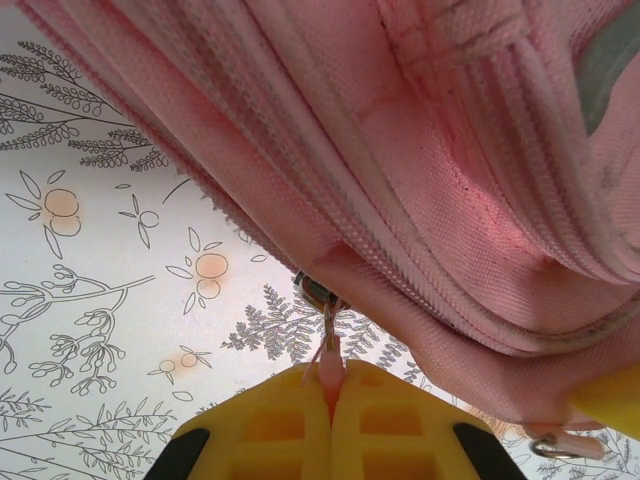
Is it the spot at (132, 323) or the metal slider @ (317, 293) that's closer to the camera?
the metal slider @ (317, 293)
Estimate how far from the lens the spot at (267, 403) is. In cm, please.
roughly 7.2 cm
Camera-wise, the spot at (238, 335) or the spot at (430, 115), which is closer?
the spot at (430, 115)
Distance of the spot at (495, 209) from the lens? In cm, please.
roughly 7.5 cm
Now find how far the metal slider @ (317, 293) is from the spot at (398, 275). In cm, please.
roughly 2.1 cm
